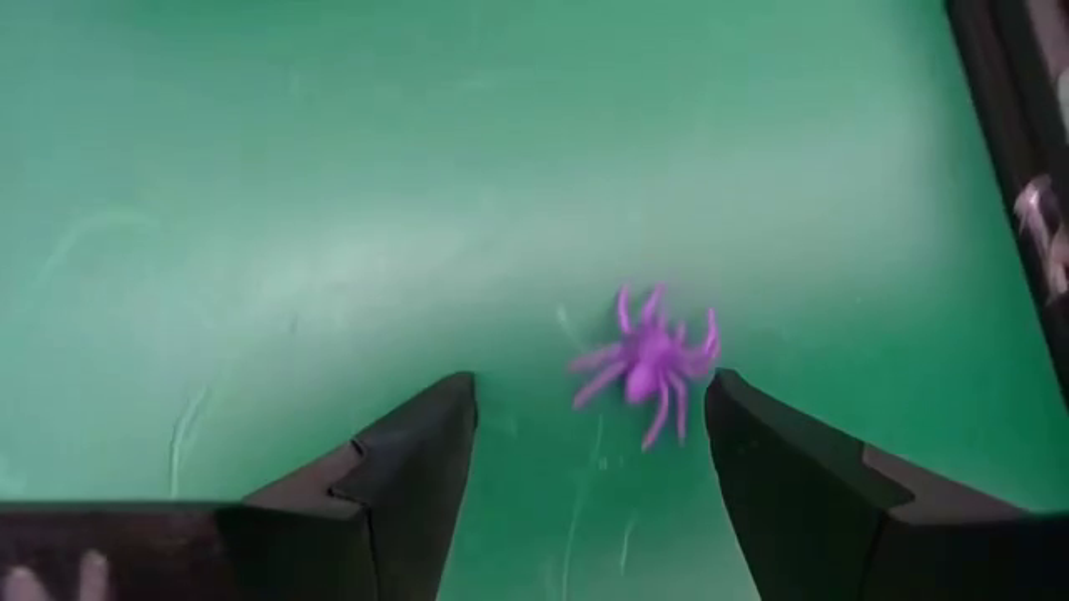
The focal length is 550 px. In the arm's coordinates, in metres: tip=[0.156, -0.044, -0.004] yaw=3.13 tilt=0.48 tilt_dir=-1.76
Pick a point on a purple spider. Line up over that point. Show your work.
Purple spider: at (650, 354)
Where the gripper would land: (587, 394)
Gap right in the image ≈ 0.014 m
Gap up in the image ≈ 0.008 m
Image right, in the arm's axes = (cos(yaw), sin(yaw)) = (cos(3.13), sin(3.13)) = (-1.000, 0.012)
Image up, in the arm's axes = (-sin(yaw), cos(yaw)) = (-0.012, -1.000)
Move = gap right × image right + gap up × image up = 0.014 × (-1.000, 0.012) + 0.008 × (-0.012, -1.000) = (-0.014, -0.008) m
New position = tip + move = (0.156, -0.044) + (-0.014, -0.008) = (0.142, -0.052) m
Distance to move = √((-0.014)² + (-0.008)²) = 0.016 m
Already lined up (within 0.02 m)? 0.016 < 0.02, so yes
